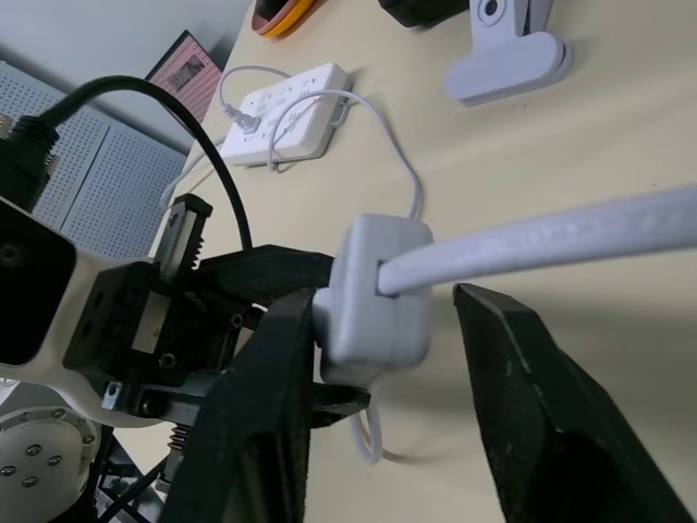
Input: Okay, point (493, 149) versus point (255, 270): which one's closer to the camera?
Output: point (255, 270)
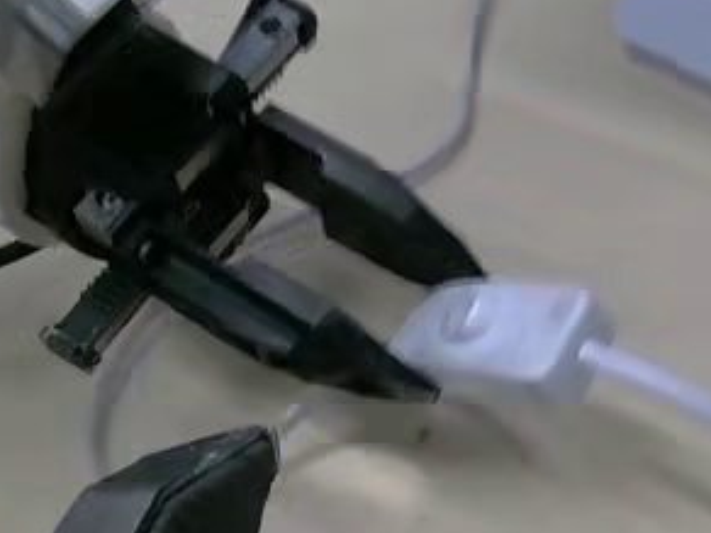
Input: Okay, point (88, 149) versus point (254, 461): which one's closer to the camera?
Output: point (254, 461)
